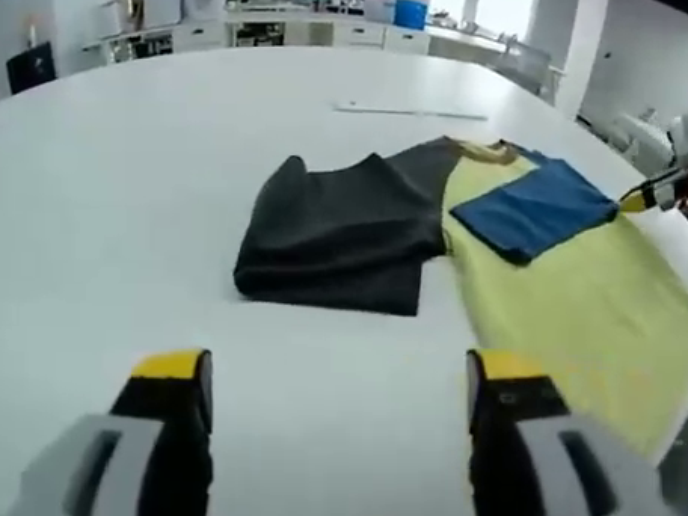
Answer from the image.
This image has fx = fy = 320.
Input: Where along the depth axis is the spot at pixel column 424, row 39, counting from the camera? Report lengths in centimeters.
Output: It's roughly 204.5 cm from the lens.
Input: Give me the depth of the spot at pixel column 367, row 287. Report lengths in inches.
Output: The camera is 8.6 in from the spot at pixel column 367, row 287.
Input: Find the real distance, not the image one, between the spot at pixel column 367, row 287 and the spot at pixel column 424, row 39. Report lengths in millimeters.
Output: Just about 2605 mm.
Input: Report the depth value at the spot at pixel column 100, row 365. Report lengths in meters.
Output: 0.146 m.
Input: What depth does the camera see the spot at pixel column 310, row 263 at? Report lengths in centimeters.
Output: Its depth is about 21.9 cm.
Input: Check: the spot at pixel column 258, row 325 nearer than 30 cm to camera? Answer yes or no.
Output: yes
